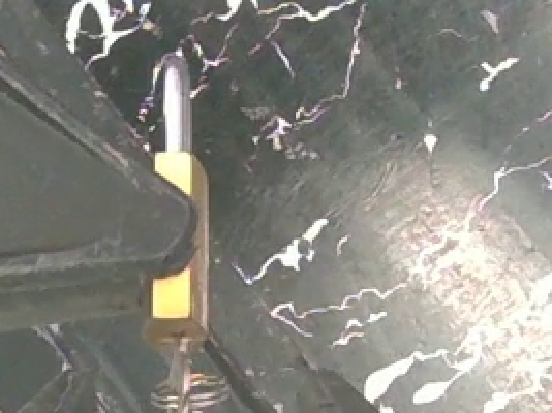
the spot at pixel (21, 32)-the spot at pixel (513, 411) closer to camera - the spot at pixel (513, 411)
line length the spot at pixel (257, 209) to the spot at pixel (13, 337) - 5.7 inches
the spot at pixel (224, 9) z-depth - 14.8 inches
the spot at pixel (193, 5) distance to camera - 15.0 inches
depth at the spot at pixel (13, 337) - 16.9 inches
